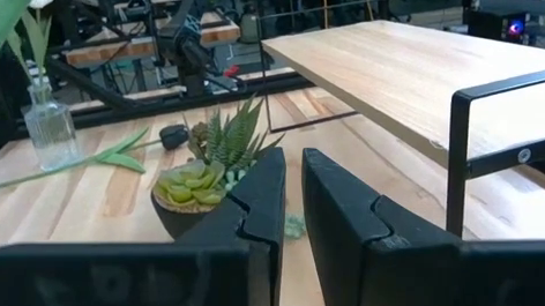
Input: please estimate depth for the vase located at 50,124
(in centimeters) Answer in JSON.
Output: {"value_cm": 55.8}
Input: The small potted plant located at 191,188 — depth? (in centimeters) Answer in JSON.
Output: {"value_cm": 33.3}
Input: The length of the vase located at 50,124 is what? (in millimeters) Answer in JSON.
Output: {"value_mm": 130}
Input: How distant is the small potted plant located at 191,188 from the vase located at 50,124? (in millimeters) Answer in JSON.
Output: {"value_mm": 343}
